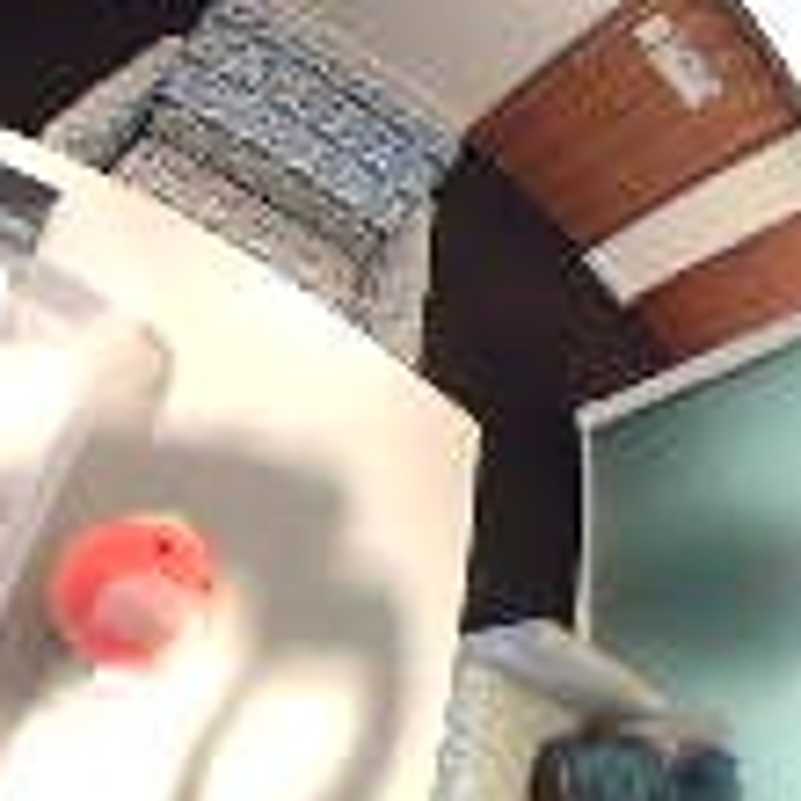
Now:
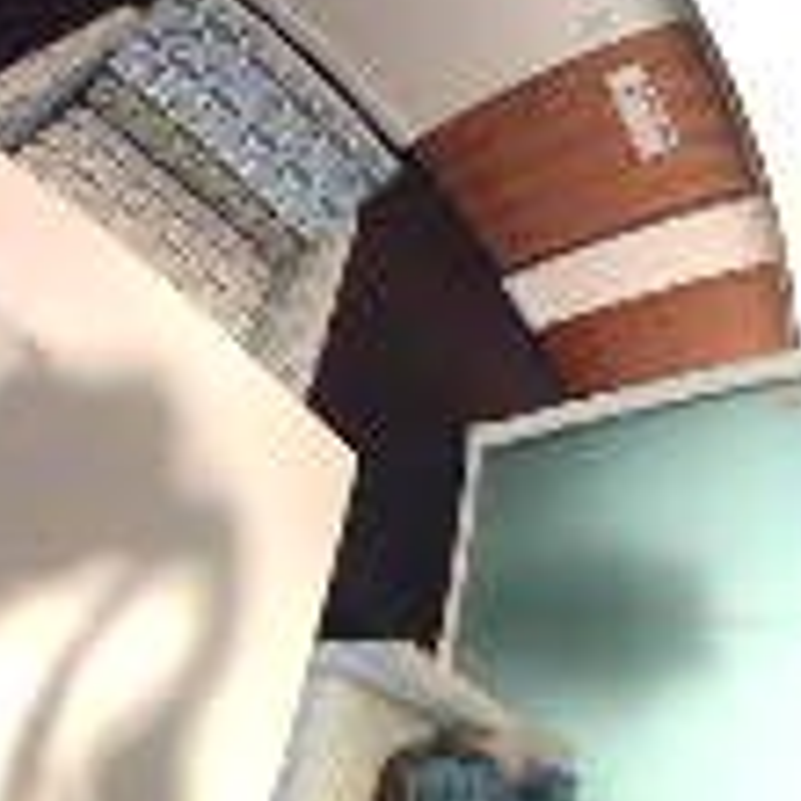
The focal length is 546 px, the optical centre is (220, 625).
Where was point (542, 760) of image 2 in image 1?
[698, 742]
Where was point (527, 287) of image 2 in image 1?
[608, 259]
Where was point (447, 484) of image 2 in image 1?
[565, 469]
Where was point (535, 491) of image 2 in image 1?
[650, 466]
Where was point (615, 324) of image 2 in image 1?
[698, 283]
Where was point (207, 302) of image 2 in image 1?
[300, 303]
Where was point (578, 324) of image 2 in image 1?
[664, 289]
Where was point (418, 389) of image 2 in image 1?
[522, 377]
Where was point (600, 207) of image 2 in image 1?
[661, 166]
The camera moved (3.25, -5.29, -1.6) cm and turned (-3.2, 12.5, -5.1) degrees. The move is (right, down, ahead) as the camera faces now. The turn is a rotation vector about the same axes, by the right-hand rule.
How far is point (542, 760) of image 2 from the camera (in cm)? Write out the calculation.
Same point in image 1: (698, 742)
Lens distortion: too large to triangulate
Depth ~ 132.5 cm
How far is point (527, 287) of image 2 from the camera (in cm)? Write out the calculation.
Same point in image 1: (608, 259)
Lens distortion: too large to triangulate
Depth ~ 356.2 cm
